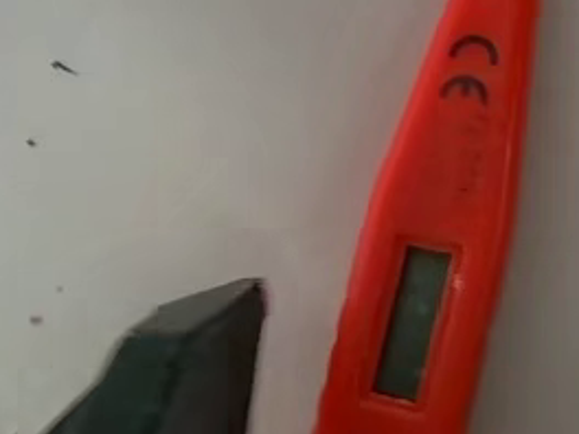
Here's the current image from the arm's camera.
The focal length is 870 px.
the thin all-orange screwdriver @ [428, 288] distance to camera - 3.7 in
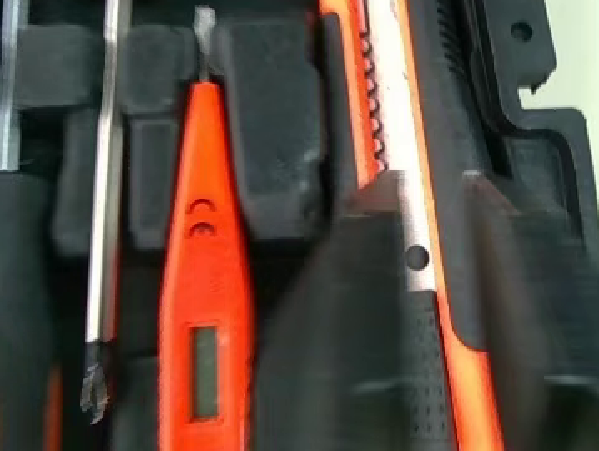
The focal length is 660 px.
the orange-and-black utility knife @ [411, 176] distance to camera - 4.6 in
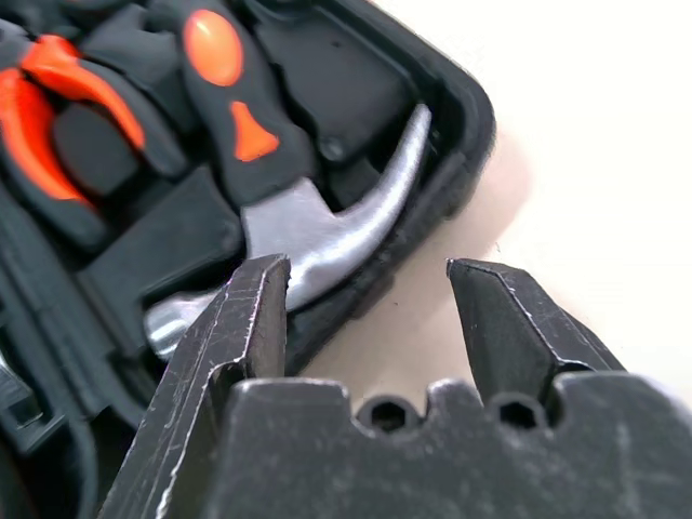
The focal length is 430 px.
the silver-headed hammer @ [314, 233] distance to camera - 5.1 in
